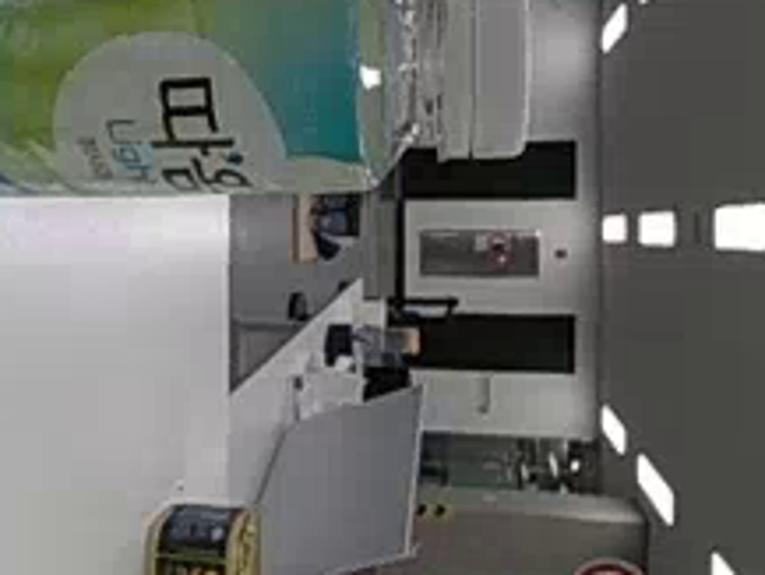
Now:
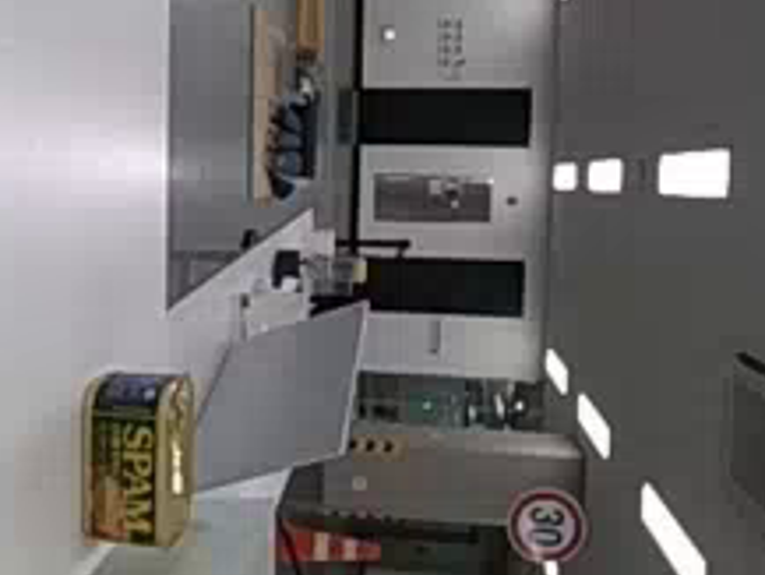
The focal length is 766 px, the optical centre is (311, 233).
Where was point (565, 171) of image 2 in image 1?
[615, 223]
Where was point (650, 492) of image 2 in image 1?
[720, 562]
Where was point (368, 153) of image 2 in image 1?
[412, 209]
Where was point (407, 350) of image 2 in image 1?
[455, 410]
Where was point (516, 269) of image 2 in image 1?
[567, 324]
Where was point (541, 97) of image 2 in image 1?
[586, 148]
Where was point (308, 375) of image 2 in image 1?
[367, 466]
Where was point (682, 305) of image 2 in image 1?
[745, 363]
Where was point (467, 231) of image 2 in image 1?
[515, 285]
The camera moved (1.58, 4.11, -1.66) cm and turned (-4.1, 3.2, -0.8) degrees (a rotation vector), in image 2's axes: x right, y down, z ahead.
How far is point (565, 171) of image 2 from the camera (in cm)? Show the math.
In image 1: (615, 223)
Lens distortion: small
Corrected for the turn = (615, 223) rotated by (4.1, -3.2, 0.8) degrees = (568, 173)
Shift in x = 568 − 565 = 3 px, too small to triangulate
Estimated depth ≈ 946.4 cm
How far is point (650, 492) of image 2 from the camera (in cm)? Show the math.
In image 1: (720, 562)
Lens distortion: small
Corrected for the turn = (720, 562) rotated by (4.1, -3.2, 0.8) degrees = (652, 496)
Shift in y = 496 − 492 = 4 px, too small to triangulate
Estimated depth ≈ 564.9 cm
